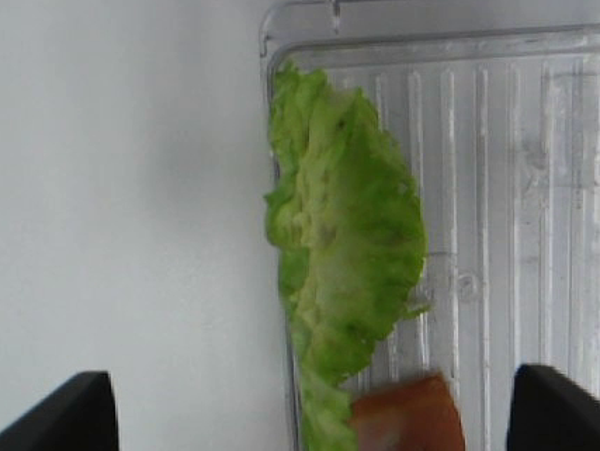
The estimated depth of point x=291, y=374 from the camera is 24.7 cm.
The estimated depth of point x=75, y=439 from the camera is 10.0 cm.
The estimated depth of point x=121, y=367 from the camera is 24.3 cm.
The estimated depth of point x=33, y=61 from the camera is 22.2 cm.
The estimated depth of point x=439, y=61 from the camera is 23.0 cm.
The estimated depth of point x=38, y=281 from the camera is 23.5 cm.
